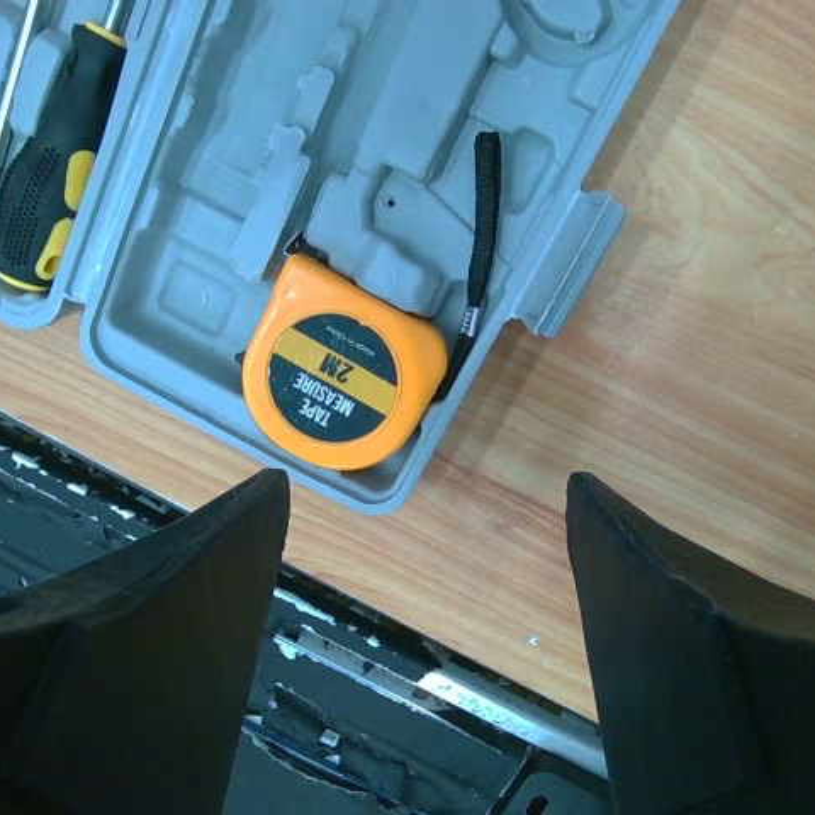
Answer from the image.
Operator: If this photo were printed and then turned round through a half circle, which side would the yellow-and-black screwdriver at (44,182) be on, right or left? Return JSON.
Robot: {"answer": "right"}
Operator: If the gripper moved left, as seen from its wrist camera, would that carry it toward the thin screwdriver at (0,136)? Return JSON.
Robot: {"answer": "yes"}
